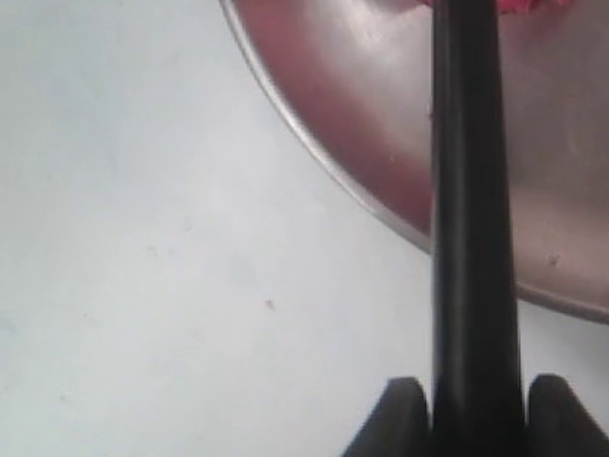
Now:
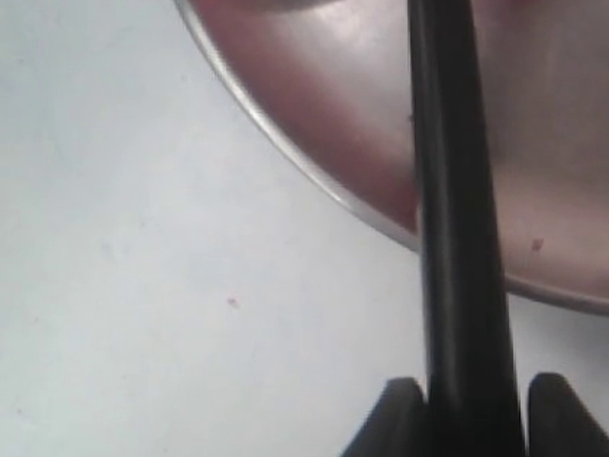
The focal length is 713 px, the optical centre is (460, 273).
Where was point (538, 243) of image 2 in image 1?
[555, 258]
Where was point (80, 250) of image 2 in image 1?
[127, 251]
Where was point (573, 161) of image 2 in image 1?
[588, 185]
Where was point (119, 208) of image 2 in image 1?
[166, 213]
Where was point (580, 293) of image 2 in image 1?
[592, 304]
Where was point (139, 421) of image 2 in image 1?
[176, 411]
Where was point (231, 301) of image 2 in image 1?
[268, 302]
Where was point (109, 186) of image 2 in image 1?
[157, 193]
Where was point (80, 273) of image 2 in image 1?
[126, 272]
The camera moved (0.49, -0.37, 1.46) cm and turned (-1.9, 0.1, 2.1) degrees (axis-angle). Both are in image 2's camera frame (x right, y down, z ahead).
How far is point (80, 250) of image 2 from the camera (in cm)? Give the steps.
Same point in image 1: (127, 251)
Lens distortion: small
With the camera's turn undone = (127, 251) rotated by (1.9, -0.1, -2.1) degrees = (124, 240)
Parallax in x = 124 - 80 = 44 px
Pixels from centre = 124 - 460 = -336 px
Depth = (focal length * move right - pixels from centre * move ahead) / parallax = (713 * 0.49 - (-336) * 1.46) / 44 = (349.37 - (-490.56)) / 44 = 839.93 / 44 = 19.1 cm
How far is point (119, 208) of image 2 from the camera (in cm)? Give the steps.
Same point in image 1: (166, 213)
Lens distortion: small
With the camera's turn undone = (166, 213) rotated by (1.9, -0.1, -2.1) degrees = (161, 200)
Parallax in x = 161 - 119 = 42 px
Pixels from centre = 161 - 460 = -299 px
Depth = (focal length * move right - pixels from centre * move ahead) / parallax = (713 * 0.49 - (-299) * 1.46) / 42 = (349.37 - (-436.54)) / 42 = 785.91 / 42 = 18.7 cm
